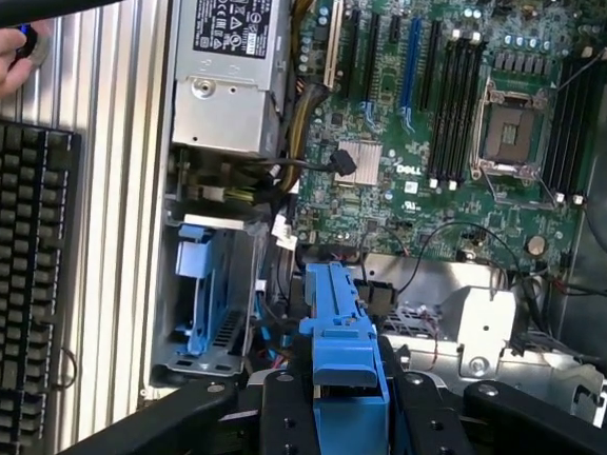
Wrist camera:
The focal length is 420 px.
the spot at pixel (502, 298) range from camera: 0.376 metres
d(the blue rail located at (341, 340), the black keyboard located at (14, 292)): 0.460 metres
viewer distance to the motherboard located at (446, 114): 0.435 metres
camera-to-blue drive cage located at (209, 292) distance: 0.368 metres
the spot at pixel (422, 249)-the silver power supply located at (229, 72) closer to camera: the silver power supply located at (229, 72)
